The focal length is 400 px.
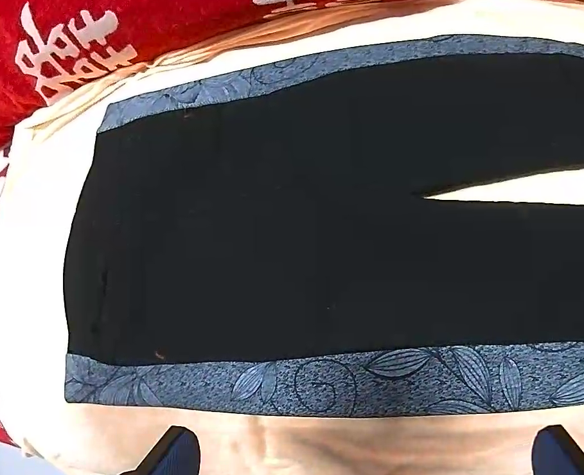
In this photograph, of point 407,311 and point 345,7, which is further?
point 345,7

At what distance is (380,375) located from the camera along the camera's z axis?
27.9cm

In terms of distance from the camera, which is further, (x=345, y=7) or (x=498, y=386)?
(x=345, y=7)

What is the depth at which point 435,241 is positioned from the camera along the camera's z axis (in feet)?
0.969

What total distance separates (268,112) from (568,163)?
29.0cm

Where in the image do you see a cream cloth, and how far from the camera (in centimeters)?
[309, 450], 30.5 centimeters

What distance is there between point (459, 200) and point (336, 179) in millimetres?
105

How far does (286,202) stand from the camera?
345mm

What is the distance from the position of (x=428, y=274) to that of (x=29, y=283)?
0.490 metres

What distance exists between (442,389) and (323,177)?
0.202 meters

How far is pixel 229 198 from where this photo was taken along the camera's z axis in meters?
0.364

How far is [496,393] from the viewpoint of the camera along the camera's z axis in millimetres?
250

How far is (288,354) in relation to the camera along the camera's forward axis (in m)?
0.302

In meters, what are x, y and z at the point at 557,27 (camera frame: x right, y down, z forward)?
(0.276, -0.258, 0.330)

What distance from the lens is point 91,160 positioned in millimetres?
464

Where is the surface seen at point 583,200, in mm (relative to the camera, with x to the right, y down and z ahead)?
(245, -44, 274)

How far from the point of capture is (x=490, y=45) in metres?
0.344
